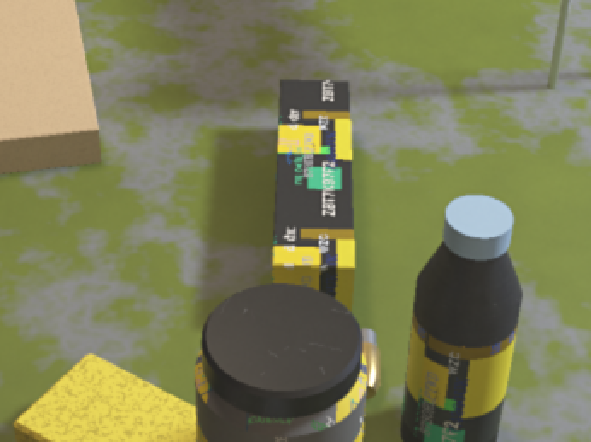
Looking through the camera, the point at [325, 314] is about 529 mm away.
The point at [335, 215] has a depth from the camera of 754 mm.
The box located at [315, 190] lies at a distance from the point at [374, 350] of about 112 mm.
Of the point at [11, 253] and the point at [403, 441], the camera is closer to the point at [403, 441].
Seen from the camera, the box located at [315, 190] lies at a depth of 772 mm.
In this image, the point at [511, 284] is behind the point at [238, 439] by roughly 92 mm.
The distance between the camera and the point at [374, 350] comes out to 707 mm.
